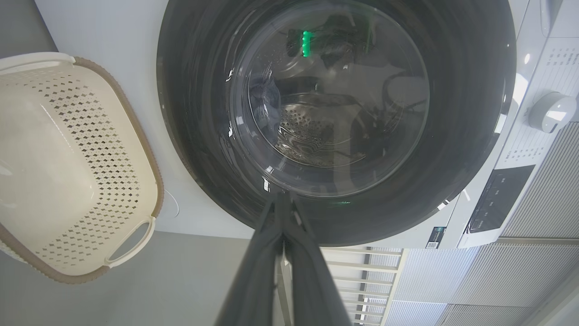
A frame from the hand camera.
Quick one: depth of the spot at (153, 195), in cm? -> 42.0 cm
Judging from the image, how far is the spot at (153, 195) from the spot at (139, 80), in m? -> 0.210 m
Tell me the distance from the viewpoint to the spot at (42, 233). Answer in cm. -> 33.3 cm
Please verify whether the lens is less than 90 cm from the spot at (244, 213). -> yes
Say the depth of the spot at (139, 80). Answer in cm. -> 34.9 cm
